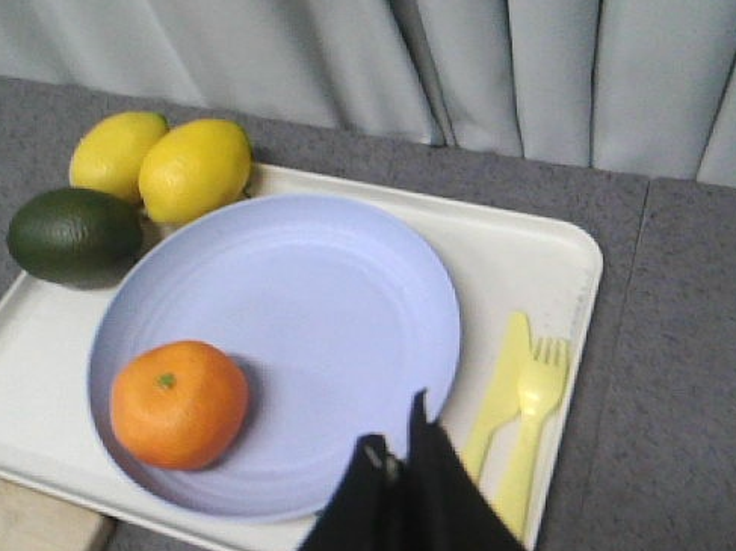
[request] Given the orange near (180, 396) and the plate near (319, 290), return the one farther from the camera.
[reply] The plate.
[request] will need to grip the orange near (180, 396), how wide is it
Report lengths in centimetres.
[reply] 7.1 centimetres.
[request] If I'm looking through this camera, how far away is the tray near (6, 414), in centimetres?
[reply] 46.3 centimetres.
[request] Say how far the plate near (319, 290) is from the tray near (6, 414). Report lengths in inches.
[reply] 8.1 inches.
